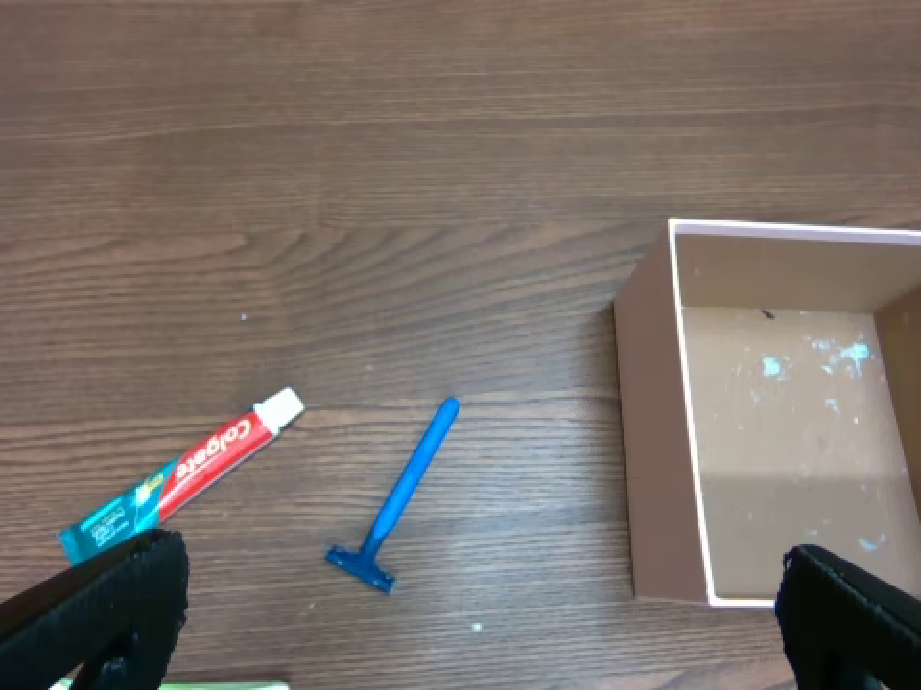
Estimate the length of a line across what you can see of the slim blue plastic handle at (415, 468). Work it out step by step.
Physical size: about 9.9 cm
Opposite edges: (367, 553), (455, 400)
Size in pixels = sqrt((455 - 367)^2 + (553 - 400)^2) = 177 px
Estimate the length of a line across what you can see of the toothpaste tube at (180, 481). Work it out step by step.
Physical size: about 14.8 cm
Opposite edges: (67, 556), (301, 403)
Size in pixels = sqrt((301 - 67)^2 + (556 - 403)^2) = 280 px
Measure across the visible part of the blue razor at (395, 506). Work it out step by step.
Physical size: about 11.3 cm
Opposite edges: (357, 578), (454, 399)
Size in pixels = sqrt((454 - 357)^2 + (578 - 399)^2) = 204 px
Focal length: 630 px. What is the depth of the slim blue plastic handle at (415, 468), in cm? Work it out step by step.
Distance = focal length * physical size / size in pixels = 630 * 9.9 / 177 = 35.2 cm
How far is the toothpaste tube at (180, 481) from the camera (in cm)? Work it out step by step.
Distance = focal length * physical size / size in pixels = 630 * 14.8 / 280 = 33.3 cm
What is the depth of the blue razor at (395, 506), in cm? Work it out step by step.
Distance = focal length * physical size / size in pixels = 630 * 11.3 / 204 = 34.9 cm
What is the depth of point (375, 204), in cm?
43.1
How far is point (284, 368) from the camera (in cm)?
38.4
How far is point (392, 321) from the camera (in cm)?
40.1
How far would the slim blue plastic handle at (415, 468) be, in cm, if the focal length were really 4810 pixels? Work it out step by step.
Distance = focal length * physical size / size in pixels = 4810 * 9.9 / 177 = 269.0 cm
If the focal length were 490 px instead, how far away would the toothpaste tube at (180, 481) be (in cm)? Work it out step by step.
Distance = focal length * physical size / size in pixels = 490 * 14.8 / 280 = 25.9 cm
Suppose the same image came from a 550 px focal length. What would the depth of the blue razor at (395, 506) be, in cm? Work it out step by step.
Distance = focal length * physical size / size in pixels = 550 * 11.3 / 204 = 30.5 cm
